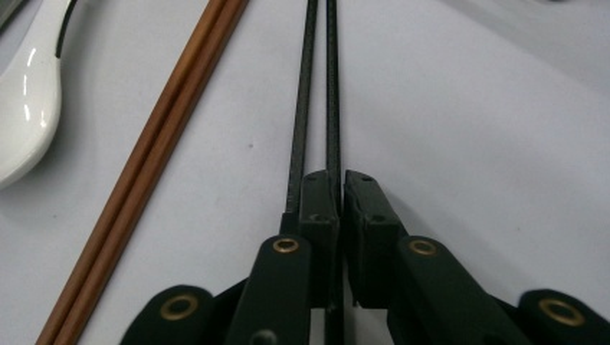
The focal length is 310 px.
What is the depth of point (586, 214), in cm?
10.7
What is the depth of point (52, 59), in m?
0.127
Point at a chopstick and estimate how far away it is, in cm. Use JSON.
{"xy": [200, 56], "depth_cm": 13.3}
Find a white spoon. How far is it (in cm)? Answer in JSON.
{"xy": [30, 85], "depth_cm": 12.4}
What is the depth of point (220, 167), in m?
0.119
